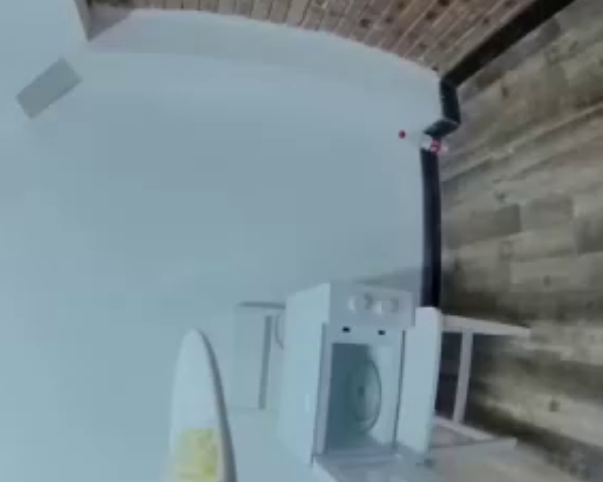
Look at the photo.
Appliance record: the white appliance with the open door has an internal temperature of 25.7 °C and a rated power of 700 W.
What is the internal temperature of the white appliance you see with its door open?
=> Its internal temperature is 25.7 °C.
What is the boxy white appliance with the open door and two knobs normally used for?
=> Heating food
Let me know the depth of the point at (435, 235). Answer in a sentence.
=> The estimated depth of the point at (435, 235) from the camera is 1315 millimeters.
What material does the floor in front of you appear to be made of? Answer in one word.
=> Wood
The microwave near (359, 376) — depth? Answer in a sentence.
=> In this image, the depth of the microwave near (359, 376) is roughly 895 millimeters.
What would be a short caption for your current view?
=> Open white microwave by a plain wall
